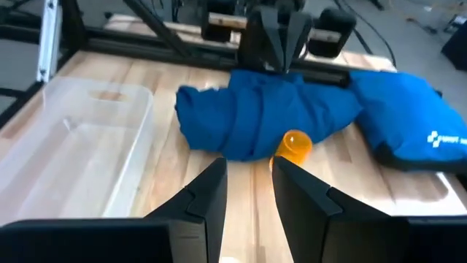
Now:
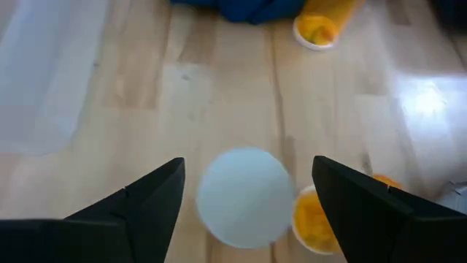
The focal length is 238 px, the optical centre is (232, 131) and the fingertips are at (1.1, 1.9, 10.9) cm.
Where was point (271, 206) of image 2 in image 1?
out of view
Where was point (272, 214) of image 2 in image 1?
out of view
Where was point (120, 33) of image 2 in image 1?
[156, 166]
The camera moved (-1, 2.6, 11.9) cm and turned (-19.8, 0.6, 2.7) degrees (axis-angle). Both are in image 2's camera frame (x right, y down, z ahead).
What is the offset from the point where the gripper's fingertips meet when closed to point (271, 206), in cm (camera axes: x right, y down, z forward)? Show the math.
Match in image 1: out of view, so can't triangulate
Depth ≈ 11.3 cm
Right of the camera = (x - centre x) * depth / focal length = (271 - 232) * 11.3 / 238 = 1.9 cm
Down from the camera = (y - centre y) * depth / focal length = (206 - 131) * 11.3 / 238 = 3.6 cm
From the fingertips = (right, down, depth) - fingertips = (1.9, 3.6, 11.3) - (1.1, 1.9, 10.9) = (0.8, 1.7, 0.4) cm
Between the fingers? maybe
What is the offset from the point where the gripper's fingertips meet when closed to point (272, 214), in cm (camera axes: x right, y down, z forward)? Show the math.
Match in image 1: out of view, so can't triangulate
Depth ≈ 11.2 cm
Right of the camera = (x - centre x) * depth / focal length = (272 - 232) * 11.2 / 238 = 1.9 cm
Down from the camera = (y - centre y) * depth / focal length = (214 - 131) * 11.2 / 238 = 3.9 cm
From the fingertips = (right, down, depth) - fingertips = (1.9, 3.9, 11.2) - (1.1, 1.9, 10.9) = (0.8, 2.0, 0.3) cm
Between the fingers? no
